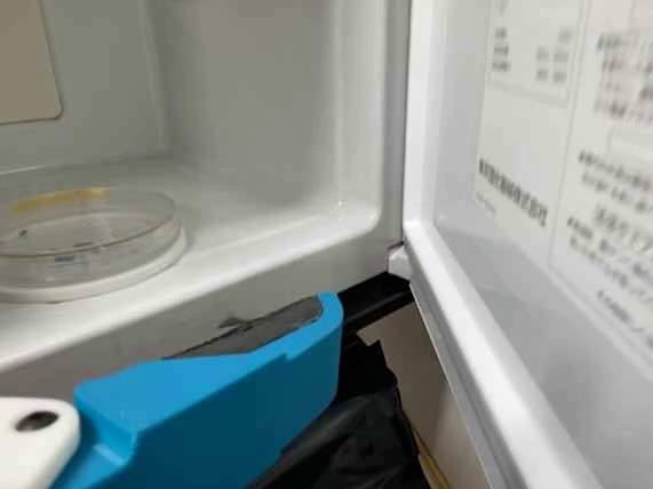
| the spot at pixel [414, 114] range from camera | 0.233 metres |
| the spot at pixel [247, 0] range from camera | 0.296 metres |
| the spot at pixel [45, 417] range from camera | 0.064 metres |
